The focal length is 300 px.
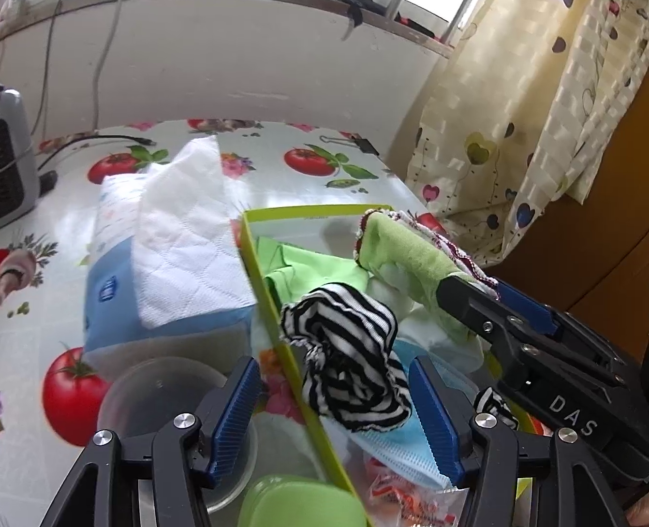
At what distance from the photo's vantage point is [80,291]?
6.60 inches

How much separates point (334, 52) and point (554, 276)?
84.8 centimetres

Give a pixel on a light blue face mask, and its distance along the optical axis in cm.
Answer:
[399, 448], 13.3 cm

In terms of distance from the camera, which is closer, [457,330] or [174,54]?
[457,330]

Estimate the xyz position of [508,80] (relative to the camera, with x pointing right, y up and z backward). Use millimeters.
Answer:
(345, 359, -412)

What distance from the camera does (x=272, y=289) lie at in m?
0.19

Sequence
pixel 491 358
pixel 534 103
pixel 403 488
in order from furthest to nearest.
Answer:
pixel 534 103 → pixel 491 358 → pixel 403 488

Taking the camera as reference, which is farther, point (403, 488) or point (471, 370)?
point (471, 370)

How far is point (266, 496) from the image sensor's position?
86 millimetres

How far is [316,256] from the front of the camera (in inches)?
9.36

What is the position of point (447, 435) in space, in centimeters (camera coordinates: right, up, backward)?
(3.5, -4.8, -6.9)

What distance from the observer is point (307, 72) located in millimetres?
460

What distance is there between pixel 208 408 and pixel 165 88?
0.53 meters

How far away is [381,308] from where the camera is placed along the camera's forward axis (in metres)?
0.15

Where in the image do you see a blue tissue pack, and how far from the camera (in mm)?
[164,265], 130 mm

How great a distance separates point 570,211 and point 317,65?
0.79 meters

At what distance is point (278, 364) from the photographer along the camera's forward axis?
0.612 feet

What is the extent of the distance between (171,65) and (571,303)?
1128 millimetres

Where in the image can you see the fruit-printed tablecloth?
[19, 333]

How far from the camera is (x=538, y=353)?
0.264ft
